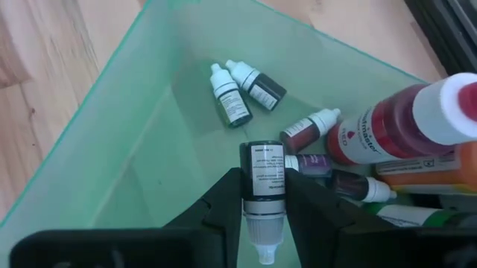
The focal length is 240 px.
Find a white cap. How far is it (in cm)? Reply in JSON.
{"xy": [444, 104], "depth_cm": 9.3}
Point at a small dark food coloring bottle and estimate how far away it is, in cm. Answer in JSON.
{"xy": [256, 83], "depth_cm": 16.9}
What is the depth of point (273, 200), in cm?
9.4
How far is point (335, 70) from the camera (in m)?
0.15
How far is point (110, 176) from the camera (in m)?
0.16
